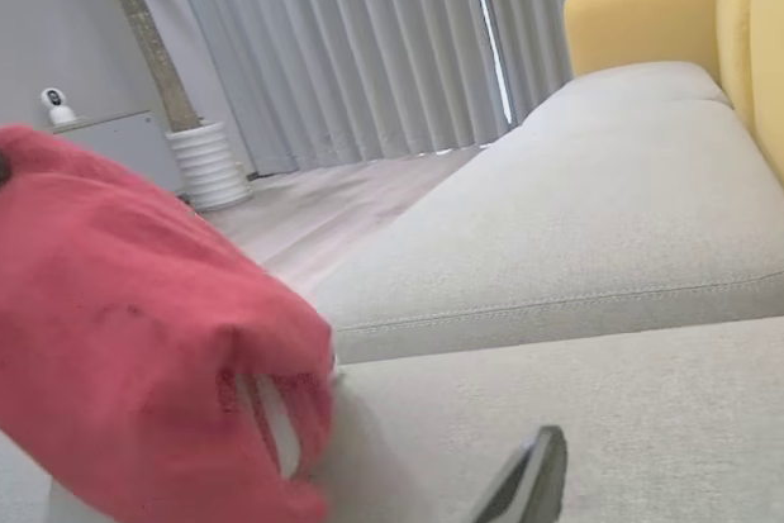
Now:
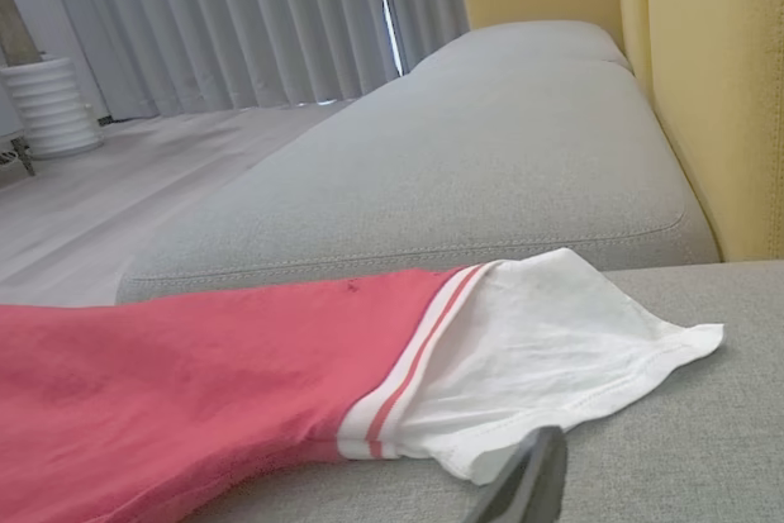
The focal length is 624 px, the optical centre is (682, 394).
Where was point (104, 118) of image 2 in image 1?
[252, 174]
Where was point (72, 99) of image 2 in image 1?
[226, 158]
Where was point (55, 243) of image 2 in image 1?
hidden
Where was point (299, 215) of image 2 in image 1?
[439, 270]
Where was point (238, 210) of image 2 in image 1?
[385, 266]
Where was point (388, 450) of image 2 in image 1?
hidden
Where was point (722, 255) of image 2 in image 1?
out of view
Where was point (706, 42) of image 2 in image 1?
out of view
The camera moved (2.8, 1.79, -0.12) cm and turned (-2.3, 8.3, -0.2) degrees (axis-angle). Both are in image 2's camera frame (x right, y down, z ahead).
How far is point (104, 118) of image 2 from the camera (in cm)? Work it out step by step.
Match in image 1: (252, 174)
Lens distortion: too large to triangulate
Estimated depth ≈ 309.5 cm
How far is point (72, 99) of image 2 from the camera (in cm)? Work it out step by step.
Match in image 1: (226, 158)
Lens distortion: too large to triangulate
Estimated depth ≈ 253.5 cm
